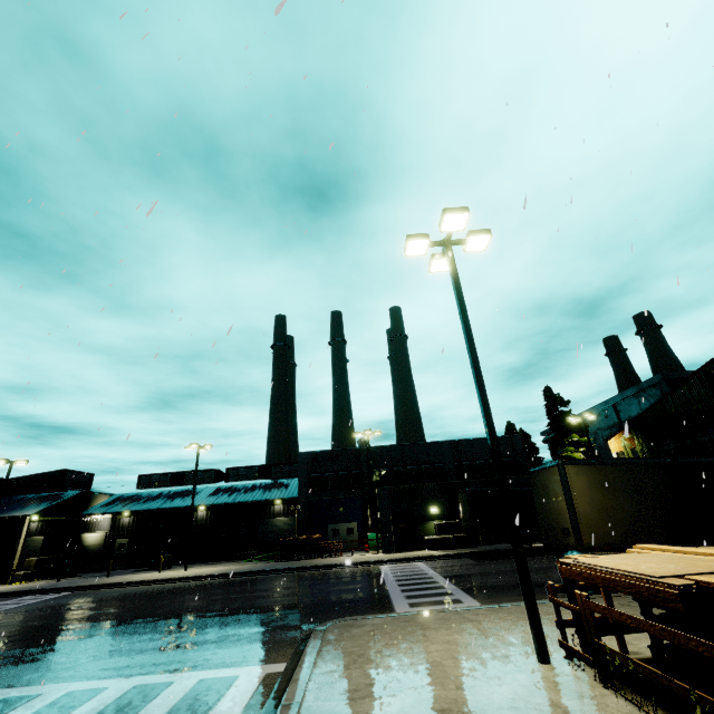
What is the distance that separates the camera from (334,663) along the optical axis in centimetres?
724

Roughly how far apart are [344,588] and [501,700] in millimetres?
13183

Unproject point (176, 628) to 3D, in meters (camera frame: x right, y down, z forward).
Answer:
(-6.10, 9.20, 12.09)

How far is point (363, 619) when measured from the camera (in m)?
10.2

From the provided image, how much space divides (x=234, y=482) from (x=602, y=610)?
48.8 meters

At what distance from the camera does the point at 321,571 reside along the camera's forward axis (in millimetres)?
23359

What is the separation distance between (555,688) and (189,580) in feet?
82.9

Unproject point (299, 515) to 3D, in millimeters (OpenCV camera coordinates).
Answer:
(-5965, 16504, 37062)

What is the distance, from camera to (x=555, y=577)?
1534cm

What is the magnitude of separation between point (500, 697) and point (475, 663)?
142 cm

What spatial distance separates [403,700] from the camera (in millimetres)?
5555

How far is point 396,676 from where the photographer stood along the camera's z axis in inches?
252

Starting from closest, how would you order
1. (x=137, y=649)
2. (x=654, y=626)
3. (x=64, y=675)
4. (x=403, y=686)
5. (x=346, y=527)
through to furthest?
(x=654, y=626) → (x=403, y=686) → (x=64, y=675) → (x=137, y=649) → (x=346, y=527)

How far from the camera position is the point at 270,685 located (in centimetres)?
712

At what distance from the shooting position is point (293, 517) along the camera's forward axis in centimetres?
4419

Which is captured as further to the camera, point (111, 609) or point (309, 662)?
point (111, 609)

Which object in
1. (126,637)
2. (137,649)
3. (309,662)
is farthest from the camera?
(126,637)

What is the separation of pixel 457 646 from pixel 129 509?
43048 mm

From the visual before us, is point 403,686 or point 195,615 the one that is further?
point 195,615

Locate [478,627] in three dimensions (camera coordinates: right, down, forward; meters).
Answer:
(2.95, 6.60, 8.70)

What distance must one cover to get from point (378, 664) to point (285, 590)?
12521mm

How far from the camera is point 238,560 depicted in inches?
1416
